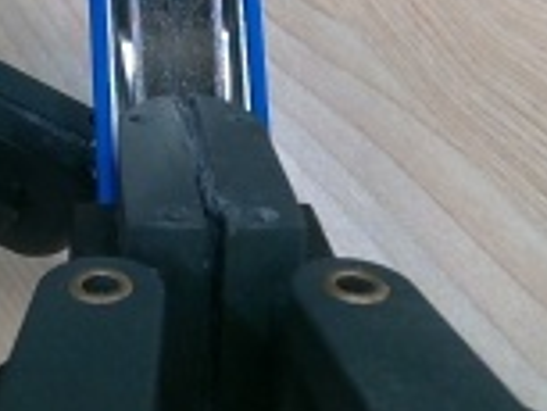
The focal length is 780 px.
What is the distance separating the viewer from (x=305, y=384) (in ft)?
0.238

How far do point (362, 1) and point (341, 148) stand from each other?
1.62 inches

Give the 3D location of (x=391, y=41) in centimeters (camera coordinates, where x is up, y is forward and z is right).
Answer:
(3.9, 18.7, 2.7)

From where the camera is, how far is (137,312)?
0.067 metres

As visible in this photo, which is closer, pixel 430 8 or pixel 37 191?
pixel 37 191

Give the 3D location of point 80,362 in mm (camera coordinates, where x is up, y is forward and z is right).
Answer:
(-12, 60, -15)

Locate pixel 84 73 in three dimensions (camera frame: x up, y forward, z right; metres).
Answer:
(0.031, 0.174, -0.044)

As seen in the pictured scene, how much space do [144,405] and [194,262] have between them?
0.023 m

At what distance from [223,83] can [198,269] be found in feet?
0.095

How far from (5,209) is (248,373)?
57mm

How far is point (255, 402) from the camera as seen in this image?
83 mm

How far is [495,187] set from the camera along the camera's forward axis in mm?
174

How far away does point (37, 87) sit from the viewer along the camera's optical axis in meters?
0.125

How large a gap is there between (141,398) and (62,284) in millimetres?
17

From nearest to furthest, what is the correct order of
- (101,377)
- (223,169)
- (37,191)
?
(101,377)
(223,169)
(37,191)

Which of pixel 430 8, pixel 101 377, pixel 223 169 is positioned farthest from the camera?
pixel 430 8

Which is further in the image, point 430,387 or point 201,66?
point 201,66

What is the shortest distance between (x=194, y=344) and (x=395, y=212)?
0.094 meters

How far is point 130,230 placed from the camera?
0.078 m

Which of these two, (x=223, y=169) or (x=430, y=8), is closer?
(x=223, y=169)

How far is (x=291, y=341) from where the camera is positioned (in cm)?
7.4

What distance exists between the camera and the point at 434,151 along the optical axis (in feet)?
0.577

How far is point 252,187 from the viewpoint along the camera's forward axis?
0.080 metres
